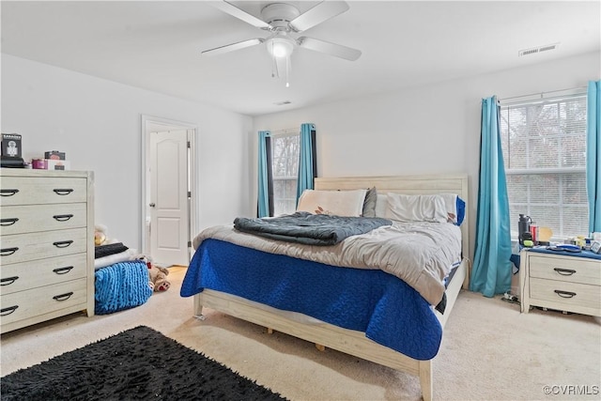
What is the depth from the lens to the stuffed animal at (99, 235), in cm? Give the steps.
Edges: (99, 225), (100, 245)
True size parallel to the image plane: about 20.7 cm
Size in pixels = sqrt((100 - 99)^2 + (245 - 225)^2) = 20 px
Focal length: about 300 px
Depth = focal length * true size / size in pixels = 300 * 20.7 / 20 = 310.5 cm
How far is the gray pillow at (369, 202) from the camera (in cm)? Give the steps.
Edges: (372, 187), (368, 217)
True size parallel to the image plane: about 34.5 cm
Size in pixels = sqrt((372 - 368)^2 + (217 - 187)^2) = 30 px
Depth = focal length * true size / size in pixels = 300 * 34.5 / 30 = 345.0 cm
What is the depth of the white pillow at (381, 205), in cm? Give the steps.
Edges: (382, 193), (380, 217)
True size parallel to the image plane: about 26.8 cm
Size in pixels = sqrt((382 - 380)^2 + (217 - 193)^2) = 24 px
Depth = focal length * true size / size in pixels = 300 * 26.8 / 24 = 335.0 cm
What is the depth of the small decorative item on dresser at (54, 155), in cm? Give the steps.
Edges: (44, 154), (65, 155)
True size parallel to the image plane: about 19.7 cm
Size in pixels = sqrt((65 - 44)^2 + (155 - 154)^2) = 21 px
Depth = focal length * true size / size in pixels = 300 * 19.7 / 21 = 281.4 cm
